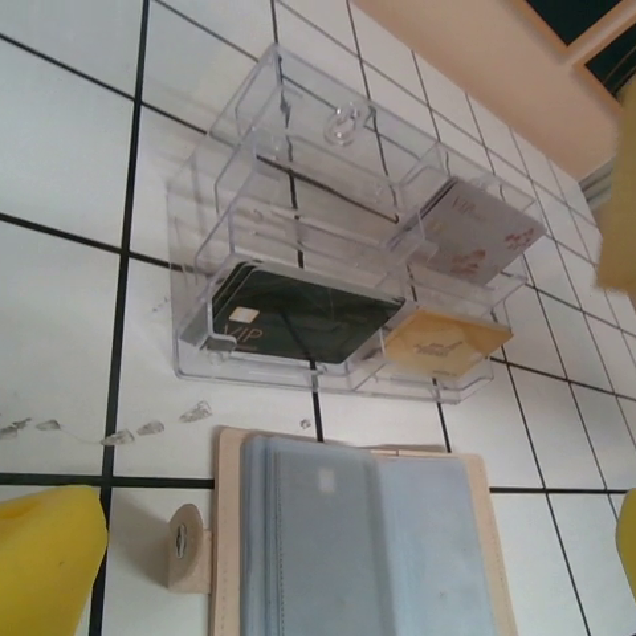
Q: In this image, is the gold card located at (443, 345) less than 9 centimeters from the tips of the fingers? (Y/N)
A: N.
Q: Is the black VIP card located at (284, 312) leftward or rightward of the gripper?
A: It's left for the black VIP card located at (284, 312).
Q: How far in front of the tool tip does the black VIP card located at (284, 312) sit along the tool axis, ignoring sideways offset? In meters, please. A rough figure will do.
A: Looks like 0.14 meters.
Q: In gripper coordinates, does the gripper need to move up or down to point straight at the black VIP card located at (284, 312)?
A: To aim directly at the black VIP card located at (284, 312), the end effector must shift, in its own frame, down.
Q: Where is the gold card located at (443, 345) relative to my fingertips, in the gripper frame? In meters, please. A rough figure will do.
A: The fingertips will meet the gold card located at (443, 345) after a gripper-frame move of 0.05 meters right, 0.08 meters down and 0.20 meters forward.
